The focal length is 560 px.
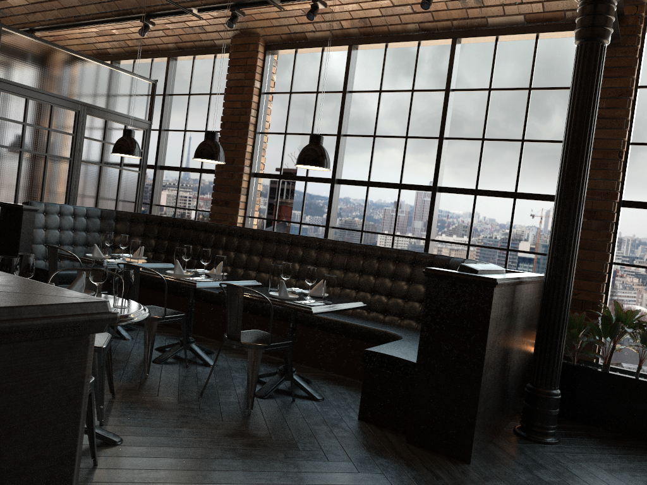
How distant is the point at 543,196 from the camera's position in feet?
17.5

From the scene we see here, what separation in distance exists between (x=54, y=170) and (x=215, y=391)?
4089 mm

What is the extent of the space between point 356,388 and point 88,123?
4.87 m

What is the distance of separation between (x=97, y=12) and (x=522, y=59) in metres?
4.94

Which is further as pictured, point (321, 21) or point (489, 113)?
point (321, 21)

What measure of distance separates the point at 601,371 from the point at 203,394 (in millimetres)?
3147

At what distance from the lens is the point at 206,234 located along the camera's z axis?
6.74m

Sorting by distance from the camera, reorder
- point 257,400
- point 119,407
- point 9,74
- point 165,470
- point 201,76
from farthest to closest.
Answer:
point 201,76 > point 9,74 > point 257,400 > point 119,407 > point 165,470

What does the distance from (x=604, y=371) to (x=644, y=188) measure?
1.65 metres

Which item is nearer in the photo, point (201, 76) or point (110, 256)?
point (110, 256)

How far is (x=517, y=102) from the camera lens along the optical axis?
18.1ft

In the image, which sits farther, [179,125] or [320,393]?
[179,125]

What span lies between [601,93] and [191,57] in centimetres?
528

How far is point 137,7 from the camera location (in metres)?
6.40

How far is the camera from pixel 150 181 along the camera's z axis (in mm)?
8108

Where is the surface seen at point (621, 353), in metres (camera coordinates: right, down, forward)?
(2.64, 0.99, 4.96)

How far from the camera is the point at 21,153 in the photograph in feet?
21.0

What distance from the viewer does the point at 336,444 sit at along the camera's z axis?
3481 mm

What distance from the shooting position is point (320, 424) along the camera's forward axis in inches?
149

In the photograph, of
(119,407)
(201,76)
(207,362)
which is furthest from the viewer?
(201,76)

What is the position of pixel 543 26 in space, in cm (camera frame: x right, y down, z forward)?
(209, -205, 533)

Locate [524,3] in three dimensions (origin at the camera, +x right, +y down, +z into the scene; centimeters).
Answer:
(187, -223, 523)

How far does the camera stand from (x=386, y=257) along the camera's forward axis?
18.1ft
